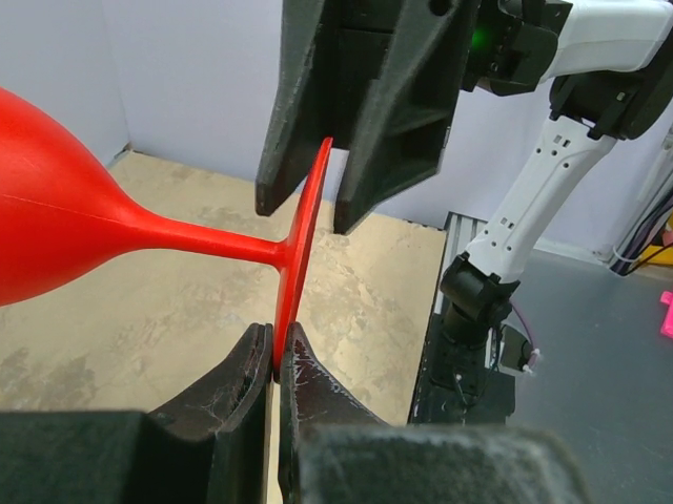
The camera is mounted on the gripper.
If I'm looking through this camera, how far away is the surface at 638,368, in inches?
27 inches
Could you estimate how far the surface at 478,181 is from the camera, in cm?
85 centimetres
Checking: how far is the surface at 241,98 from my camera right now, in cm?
87 centimetres
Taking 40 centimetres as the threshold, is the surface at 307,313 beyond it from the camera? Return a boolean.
true
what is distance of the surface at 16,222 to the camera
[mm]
113 millimetres
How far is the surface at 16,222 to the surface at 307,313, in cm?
59 centimetres
